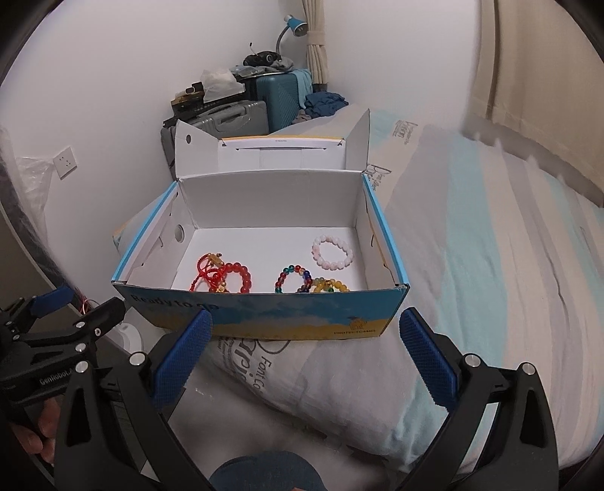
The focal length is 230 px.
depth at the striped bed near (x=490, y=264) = 14 inches.
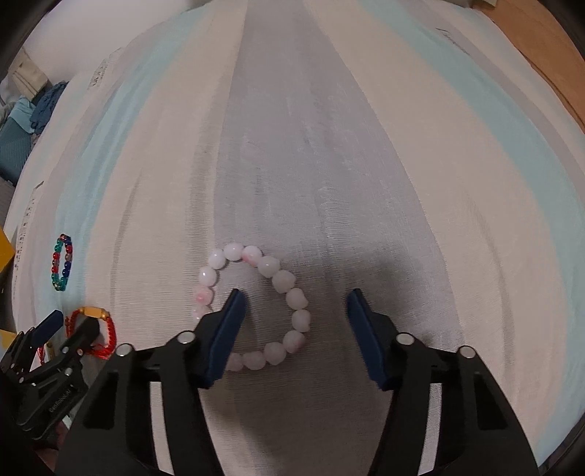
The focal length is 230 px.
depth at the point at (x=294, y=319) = 4 inches.
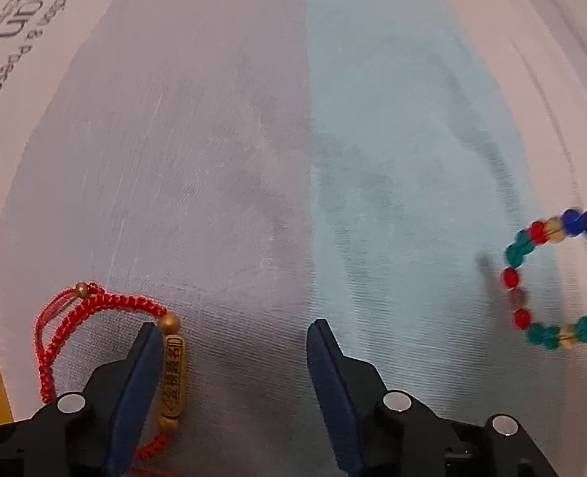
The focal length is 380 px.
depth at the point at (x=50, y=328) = 5 inches.
